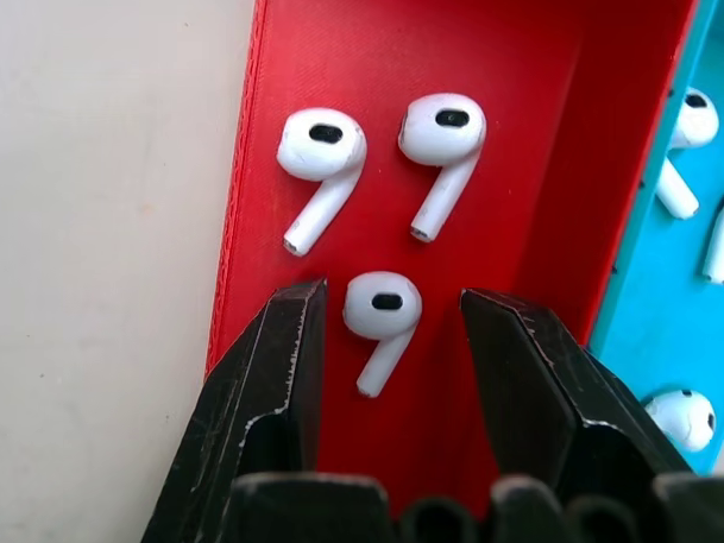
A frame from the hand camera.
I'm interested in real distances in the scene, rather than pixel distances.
* **measured distance the spot at (x=445, y=74) to the spot at (x=149, y=403):** 103 mm
* **less depth (the spot at (x=90, y=218) vs the spot at (x=600, y=371)):** The spot at (x=600, y=371)
* **the spot at (x=445, y=74) distance from viewpoint:** 103 mm
* **the spot at (x=497, y=343) observed depth:** 92 mm
* **the spot at (x=219, y=94) depth value:** 100 mm
* **the spot at (x=149, y=403) distance from lens:** 112 mm
